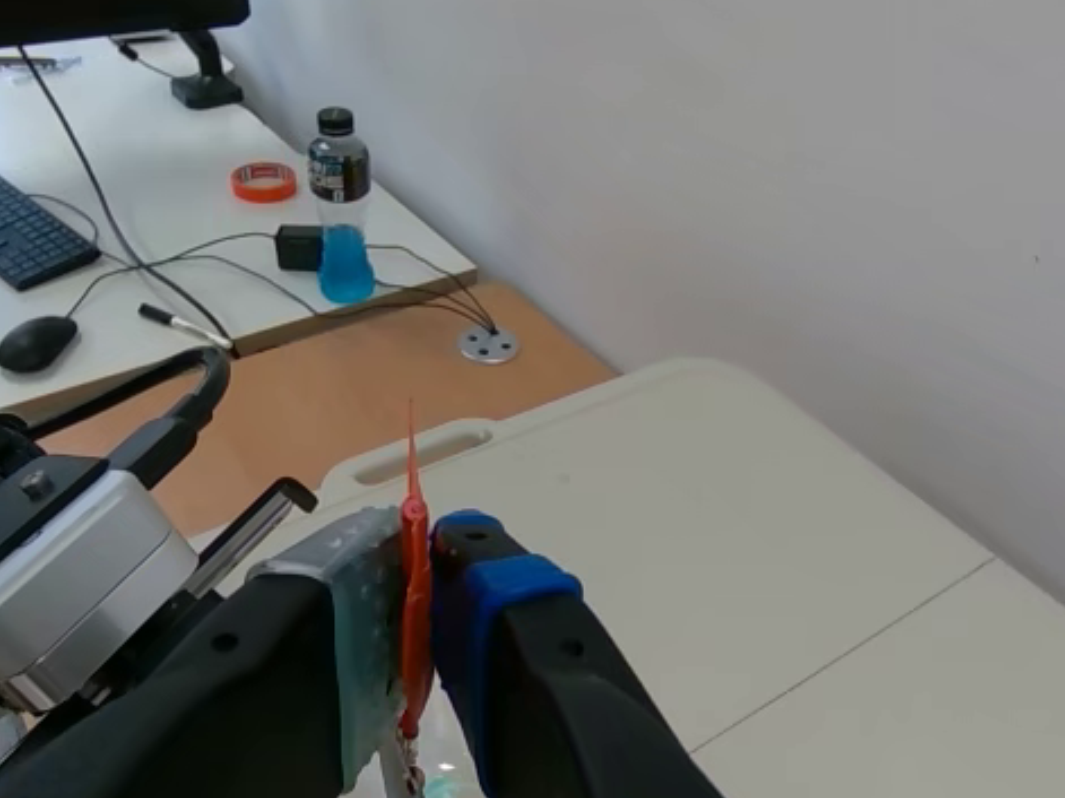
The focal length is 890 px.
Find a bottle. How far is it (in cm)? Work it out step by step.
Location: (340, 161)
Opposite edges: (335, 107), (349, 300)
Span in pixels = √((349 − 335)² + (300 − 107)²) = 194 px
True span ≈ 23.6 cm
Distance = focal length × true span ÷ span in pixels = 890 × 23.6 ÷ 194 = 108.3 cm
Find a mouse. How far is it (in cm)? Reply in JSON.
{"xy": [32, 347], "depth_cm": 98.4}
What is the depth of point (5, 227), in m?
1.18
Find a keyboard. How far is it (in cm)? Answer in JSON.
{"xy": [28, 247], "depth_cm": 114.4}
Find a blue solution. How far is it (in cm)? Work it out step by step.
Location: (349, 281)
Opposite edges: (347, 224), (347, 304)
Span in pixels = 304 − 224 = 80 px
True span ≈ 9.7 cm
Distance = focal length × true span ÷ span in pixels = 890 × 9.7 ÷ 80 = 107.9 cm
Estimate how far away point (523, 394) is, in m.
1.04
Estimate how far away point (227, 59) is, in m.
1.71
